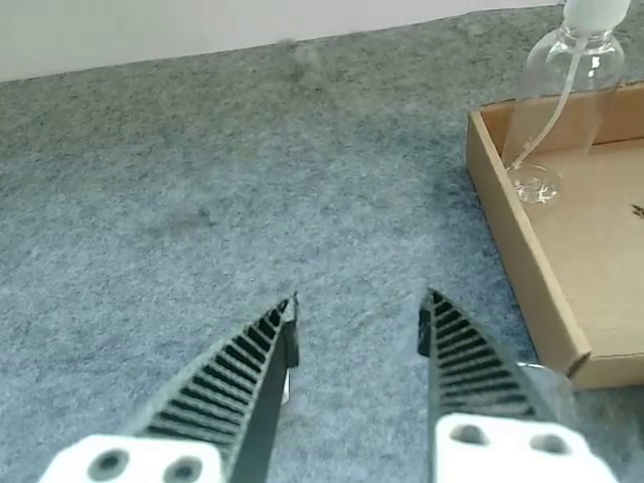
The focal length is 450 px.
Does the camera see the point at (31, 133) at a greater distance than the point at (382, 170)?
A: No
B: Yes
B
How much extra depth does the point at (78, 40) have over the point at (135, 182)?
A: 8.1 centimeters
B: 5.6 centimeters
A
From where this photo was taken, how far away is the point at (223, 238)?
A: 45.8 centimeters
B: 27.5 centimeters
B
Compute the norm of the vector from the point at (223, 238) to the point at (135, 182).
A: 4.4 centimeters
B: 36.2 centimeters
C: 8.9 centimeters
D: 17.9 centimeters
C
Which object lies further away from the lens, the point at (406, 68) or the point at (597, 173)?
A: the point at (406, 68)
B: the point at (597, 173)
A
